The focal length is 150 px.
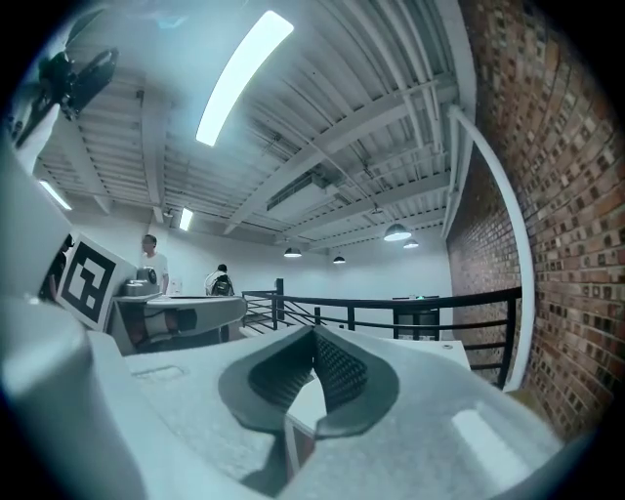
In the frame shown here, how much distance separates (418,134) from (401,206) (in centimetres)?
288.7

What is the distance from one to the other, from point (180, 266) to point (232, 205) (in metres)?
2.315

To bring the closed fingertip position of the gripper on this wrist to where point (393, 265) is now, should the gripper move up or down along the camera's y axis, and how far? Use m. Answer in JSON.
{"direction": "down", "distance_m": 0.555}

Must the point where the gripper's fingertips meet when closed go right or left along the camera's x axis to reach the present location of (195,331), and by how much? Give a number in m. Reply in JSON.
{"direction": "left", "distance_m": 0.111}

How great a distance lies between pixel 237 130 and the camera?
1474 millimetres

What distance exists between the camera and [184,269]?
336.1cm

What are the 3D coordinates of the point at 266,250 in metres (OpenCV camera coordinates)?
(-1.765, -0.011, 5.365)

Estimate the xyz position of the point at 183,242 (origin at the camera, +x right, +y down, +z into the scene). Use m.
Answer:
(-3.734, -0.234, 3.425)

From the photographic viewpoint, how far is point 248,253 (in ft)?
16.009

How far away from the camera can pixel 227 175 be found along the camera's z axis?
2.286 meters

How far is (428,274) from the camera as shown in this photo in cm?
489.9

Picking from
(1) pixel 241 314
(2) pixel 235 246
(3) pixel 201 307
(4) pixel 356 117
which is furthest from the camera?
(2) pixel 235 246

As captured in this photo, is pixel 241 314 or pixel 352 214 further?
pixel 352 214

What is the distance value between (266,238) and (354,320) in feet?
15.454

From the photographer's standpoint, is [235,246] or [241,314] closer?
[241,314]

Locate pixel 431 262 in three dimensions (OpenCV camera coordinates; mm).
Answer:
(4592, 445, 4864)

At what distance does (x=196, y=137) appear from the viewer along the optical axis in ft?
3.036

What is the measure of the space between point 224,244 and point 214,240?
0.333 meters

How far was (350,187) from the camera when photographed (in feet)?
7.758

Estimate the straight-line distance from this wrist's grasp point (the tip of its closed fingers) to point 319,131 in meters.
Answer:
2.226

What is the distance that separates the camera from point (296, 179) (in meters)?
2.523

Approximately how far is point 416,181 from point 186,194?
4.966 metres

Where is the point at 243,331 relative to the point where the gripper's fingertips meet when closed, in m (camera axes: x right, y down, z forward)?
(-1.581, 1.789, 2.834)

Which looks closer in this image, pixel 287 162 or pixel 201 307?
pixel 201 307

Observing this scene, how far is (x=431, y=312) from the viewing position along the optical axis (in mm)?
5173

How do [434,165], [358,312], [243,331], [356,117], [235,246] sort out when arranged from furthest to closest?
[358,312], [235,246], [243,331], [434,165], [356,117]

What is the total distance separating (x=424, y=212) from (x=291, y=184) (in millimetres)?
4106
